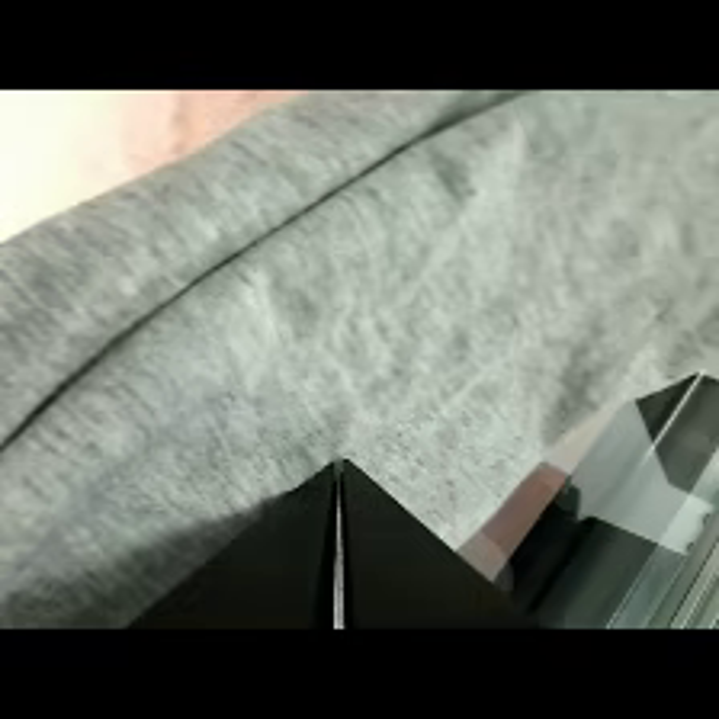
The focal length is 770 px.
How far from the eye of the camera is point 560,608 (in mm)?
358

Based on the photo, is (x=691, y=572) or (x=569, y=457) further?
(x=691, y=572)

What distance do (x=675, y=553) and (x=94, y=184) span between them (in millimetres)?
380

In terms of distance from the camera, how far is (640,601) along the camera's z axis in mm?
386

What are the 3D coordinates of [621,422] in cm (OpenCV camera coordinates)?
(13.2, 2.3, 35.5)

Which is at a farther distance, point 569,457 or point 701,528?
point 701,528

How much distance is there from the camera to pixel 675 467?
40.5 cm

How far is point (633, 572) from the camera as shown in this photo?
1.232 feet

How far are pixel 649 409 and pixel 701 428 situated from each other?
63mm

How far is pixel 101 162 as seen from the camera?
0.468 feet

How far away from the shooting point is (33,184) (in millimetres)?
136

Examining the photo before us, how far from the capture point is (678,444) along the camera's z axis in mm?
409

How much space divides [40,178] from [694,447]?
0.377m

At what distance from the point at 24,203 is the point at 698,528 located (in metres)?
0.414

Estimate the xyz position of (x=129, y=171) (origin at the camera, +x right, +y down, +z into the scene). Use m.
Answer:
(-0.039, -0.038, 0.146)

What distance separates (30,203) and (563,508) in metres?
0.271

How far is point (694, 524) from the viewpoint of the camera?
1.404 ft

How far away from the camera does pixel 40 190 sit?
0.449 ft

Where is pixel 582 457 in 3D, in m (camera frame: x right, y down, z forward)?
(0.107, 0.037, 0.334)
